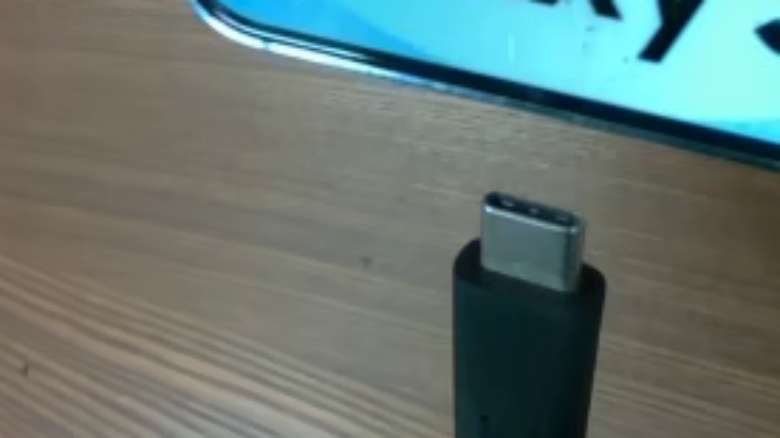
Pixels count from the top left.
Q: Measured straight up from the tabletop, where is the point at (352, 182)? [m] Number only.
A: 0.000
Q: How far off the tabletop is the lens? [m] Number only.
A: 0.271
